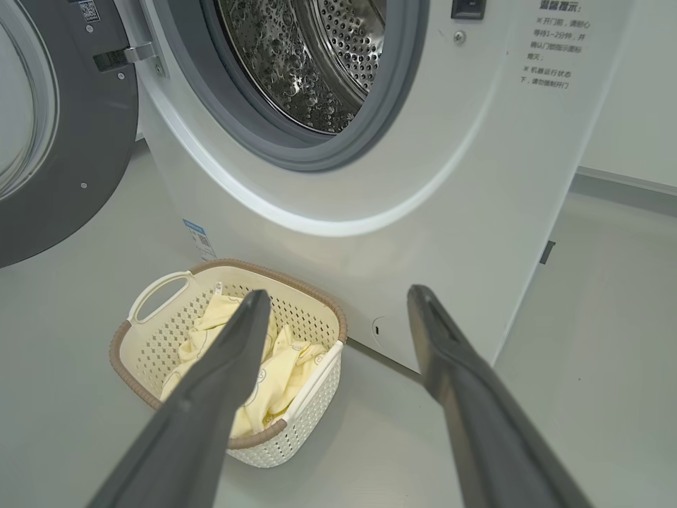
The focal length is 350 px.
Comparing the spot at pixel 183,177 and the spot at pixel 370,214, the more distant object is the spot at pixel 183,177.
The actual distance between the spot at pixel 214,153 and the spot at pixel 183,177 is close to 95 millimetres.
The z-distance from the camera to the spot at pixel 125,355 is 444 millimetres.
